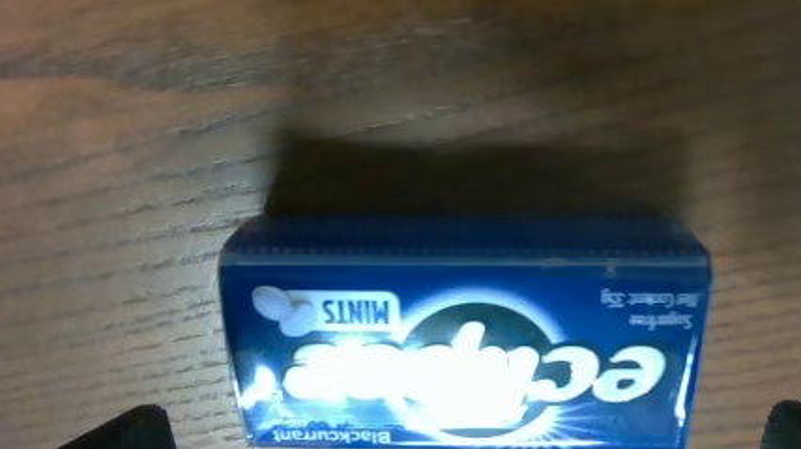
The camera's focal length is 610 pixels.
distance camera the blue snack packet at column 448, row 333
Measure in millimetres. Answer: 97 millimetres
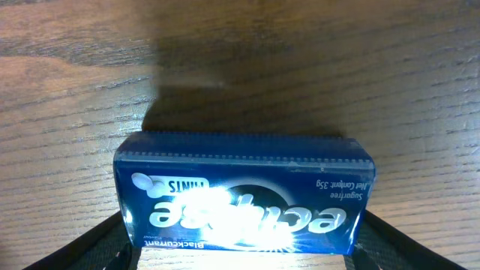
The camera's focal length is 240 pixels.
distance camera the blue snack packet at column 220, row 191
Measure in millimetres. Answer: 73 millimetres
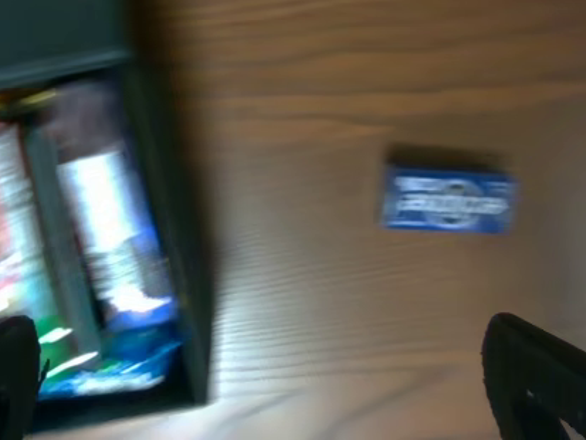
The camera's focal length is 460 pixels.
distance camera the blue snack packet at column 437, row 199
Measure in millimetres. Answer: 279 millimetres
